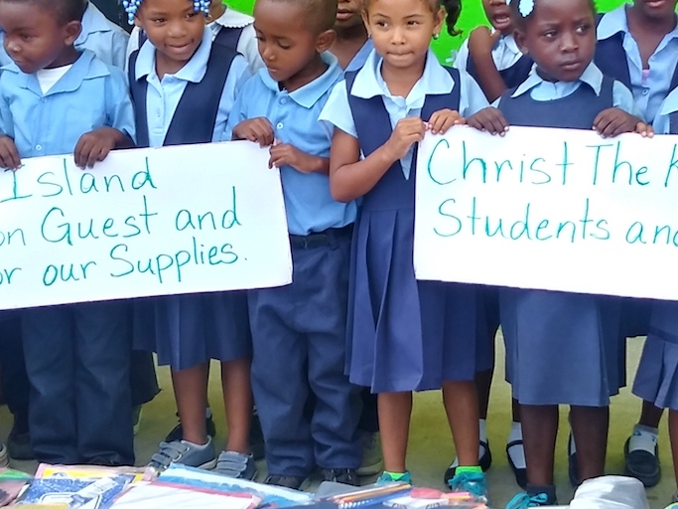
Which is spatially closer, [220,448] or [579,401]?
[579,401]

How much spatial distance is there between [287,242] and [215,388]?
55.3 inches

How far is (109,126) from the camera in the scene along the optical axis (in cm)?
358

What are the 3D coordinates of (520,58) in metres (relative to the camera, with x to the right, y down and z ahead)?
(0.48, -0.52, 3.60)

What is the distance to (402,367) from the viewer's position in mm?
3418

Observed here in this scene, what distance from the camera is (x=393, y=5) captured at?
319 centimetres

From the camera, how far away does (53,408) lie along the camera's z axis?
3874mm

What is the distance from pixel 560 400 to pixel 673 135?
697mm

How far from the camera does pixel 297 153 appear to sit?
3.37 m

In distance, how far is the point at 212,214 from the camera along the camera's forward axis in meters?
3.49

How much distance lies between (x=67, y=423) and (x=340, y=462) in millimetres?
800

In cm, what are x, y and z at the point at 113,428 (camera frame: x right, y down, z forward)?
(-63, 49, 388)

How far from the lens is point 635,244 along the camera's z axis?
3.15 m

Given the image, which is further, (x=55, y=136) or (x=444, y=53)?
(x=444, y=53)

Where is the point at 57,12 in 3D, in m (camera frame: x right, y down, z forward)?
(-0.72, -0.62, 3.54)

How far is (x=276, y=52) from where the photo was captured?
3334 millimetres

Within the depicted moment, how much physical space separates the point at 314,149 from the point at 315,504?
95 centimetres

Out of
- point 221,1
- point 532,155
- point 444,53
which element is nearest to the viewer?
point 532,155

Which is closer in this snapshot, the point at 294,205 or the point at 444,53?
the point at 294,205

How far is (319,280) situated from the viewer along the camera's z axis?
11.4ft

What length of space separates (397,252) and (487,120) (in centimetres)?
40

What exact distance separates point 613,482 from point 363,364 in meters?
0.78

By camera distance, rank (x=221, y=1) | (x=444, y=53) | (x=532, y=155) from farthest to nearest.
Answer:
(x=444, y=53), (x=221, y=1), (x=532, y=155)
